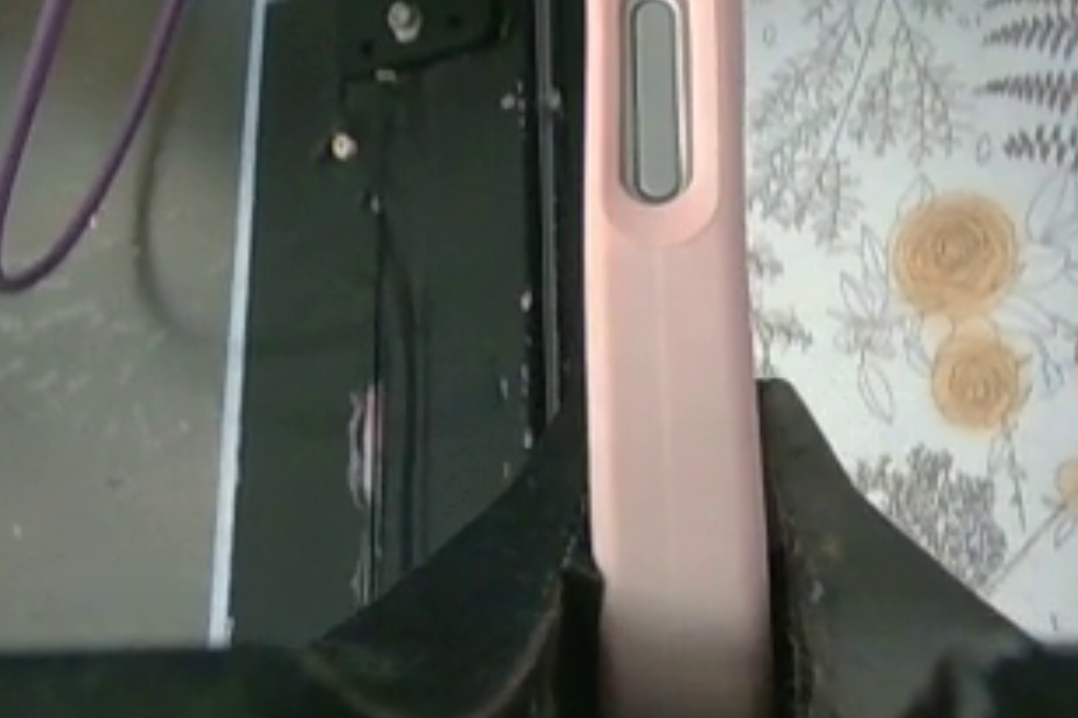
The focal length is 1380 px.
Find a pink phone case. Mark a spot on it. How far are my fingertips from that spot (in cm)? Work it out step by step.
Where the fingertips would meet: pixel (679, 418), depth ≈ 14.9 cm
Pink phone case: pixel (677, 523), depth ≈ 9.2 cm
Forward = object depth - fingertip depth = 9.2 - 14.9 = -5.7 cm
Right of the fingertips ≈ 0.0 cm
Down from the fingertips ≈ 0.0 cm
Straight-line distance = sqrt(forward^2 + right^2 + down^2) = sqrt((-5.7)^2 + 0.0^2 + 0.0^2) = 5.7 cm
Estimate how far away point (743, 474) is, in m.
0.09
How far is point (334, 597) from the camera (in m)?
0.46
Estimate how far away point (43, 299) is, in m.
0.57
